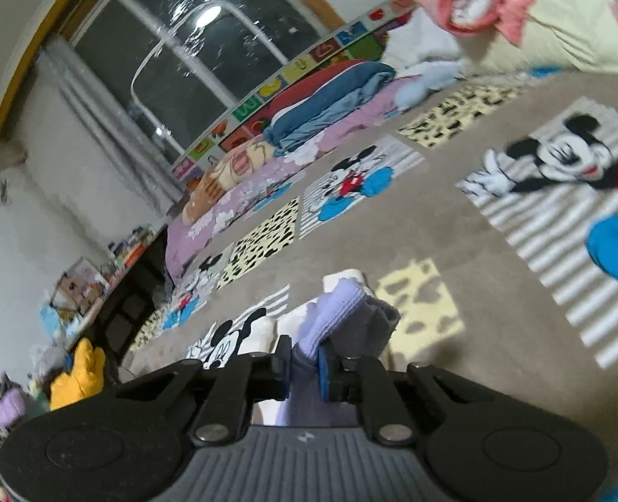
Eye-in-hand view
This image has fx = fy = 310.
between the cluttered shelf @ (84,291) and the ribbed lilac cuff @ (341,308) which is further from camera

cluttered shelf

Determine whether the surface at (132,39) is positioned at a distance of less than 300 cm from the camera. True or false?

true

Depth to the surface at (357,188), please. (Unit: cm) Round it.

65

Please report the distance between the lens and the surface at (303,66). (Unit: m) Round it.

1.41

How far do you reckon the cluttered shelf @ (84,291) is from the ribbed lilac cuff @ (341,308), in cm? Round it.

215

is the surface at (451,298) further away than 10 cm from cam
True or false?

true

